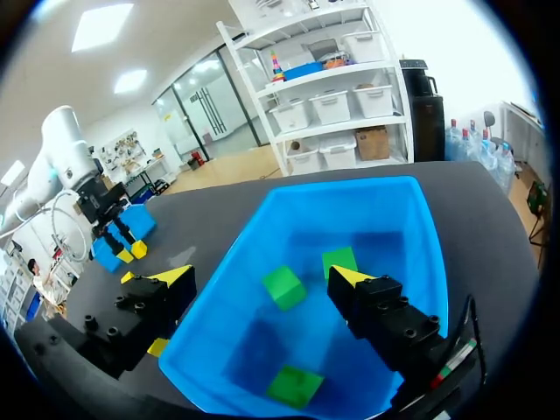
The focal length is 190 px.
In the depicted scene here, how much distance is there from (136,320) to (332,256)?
15.7cm

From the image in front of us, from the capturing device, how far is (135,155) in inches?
132.17

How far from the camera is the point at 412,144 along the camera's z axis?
0.99 metres

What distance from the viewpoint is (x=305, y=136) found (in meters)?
1.31

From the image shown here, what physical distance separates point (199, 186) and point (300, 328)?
3040mm

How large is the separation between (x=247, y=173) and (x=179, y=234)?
224.4 centimetres

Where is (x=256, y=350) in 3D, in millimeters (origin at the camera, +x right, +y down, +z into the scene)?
(-11, 143, 139)

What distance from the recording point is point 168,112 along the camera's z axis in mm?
3615

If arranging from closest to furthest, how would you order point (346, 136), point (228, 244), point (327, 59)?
1. point (228, 244)
2. point (327, 59)
3. point (346, 136)

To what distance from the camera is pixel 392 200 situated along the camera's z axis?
0.532ft

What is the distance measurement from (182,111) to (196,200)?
13.236 ft

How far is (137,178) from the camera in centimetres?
341.8

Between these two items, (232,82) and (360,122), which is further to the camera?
(232,82)

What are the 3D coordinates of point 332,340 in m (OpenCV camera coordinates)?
(0.057, 0.121, 0.123)

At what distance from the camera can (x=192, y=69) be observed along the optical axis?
2.76 meters

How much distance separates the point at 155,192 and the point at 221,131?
6.495ft

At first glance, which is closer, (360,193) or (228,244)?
(360,193)

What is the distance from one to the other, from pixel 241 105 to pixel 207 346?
3.53 metres

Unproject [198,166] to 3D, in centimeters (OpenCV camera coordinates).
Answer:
(-163.5, -86.9, 404.5)

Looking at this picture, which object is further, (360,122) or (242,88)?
(242,88)

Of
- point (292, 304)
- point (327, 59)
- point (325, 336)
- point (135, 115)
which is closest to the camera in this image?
point (325, 336)

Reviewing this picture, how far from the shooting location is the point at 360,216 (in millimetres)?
191

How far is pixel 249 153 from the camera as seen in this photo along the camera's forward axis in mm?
3345
